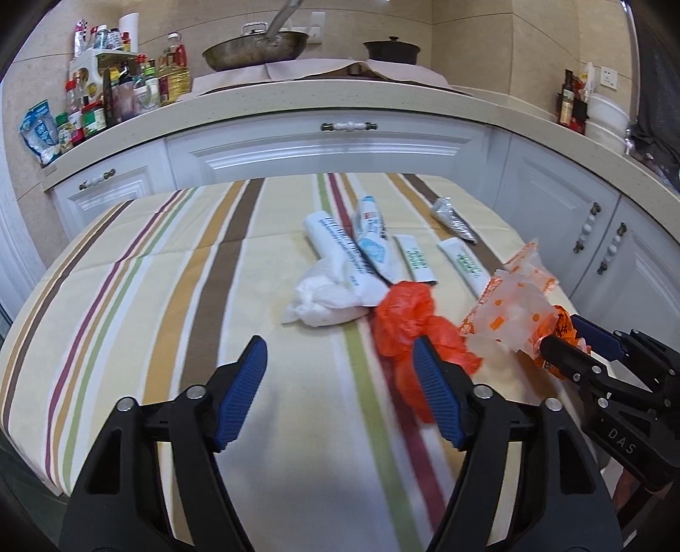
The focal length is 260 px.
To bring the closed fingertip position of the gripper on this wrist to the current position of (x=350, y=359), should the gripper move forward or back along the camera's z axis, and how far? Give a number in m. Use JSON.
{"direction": "forward", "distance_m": 0.045}

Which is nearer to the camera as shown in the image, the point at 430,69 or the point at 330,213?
the point at 330,213

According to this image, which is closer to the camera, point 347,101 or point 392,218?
point 392,218

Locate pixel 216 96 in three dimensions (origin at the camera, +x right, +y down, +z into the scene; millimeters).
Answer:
(-237, -336, 370)

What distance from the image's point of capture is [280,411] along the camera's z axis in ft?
0.476

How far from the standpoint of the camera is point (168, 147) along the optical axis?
1.365ft

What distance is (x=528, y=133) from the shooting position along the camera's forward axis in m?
0.428

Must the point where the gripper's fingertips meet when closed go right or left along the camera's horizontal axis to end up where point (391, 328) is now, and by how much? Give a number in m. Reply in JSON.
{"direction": "right", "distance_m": 0.031}

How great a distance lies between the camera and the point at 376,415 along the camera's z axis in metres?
0.144

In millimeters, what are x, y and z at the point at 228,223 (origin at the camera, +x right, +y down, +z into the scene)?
(-151, -68, 323)

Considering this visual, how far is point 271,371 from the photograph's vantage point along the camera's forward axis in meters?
0.167

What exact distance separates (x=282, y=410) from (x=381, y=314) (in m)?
0.088

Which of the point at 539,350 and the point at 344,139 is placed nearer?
the point at 539,350

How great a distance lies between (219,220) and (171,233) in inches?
2.97

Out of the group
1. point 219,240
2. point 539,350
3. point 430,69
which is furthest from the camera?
point 430,69

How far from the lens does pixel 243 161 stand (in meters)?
0.493

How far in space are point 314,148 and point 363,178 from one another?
15.5 centimetres

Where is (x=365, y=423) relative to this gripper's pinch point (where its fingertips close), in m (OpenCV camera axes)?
(0.015, 0.055, 0.010)

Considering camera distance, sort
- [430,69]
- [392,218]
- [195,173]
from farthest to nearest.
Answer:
[430,69], [195,173], [392,218]

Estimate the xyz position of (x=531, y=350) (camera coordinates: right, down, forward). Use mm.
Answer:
(127, 51, 136)

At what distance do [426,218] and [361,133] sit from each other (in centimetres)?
30.2

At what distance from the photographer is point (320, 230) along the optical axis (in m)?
0.256

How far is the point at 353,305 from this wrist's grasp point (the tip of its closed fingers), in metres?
0.049

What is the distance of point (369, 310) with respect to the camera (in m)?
0.208

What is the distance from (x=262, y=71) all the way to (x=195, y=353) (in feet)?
2.115

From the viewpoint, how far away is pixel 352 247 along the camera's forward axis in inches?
9.18

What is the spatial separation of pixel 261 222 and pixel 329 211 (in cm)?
9.1
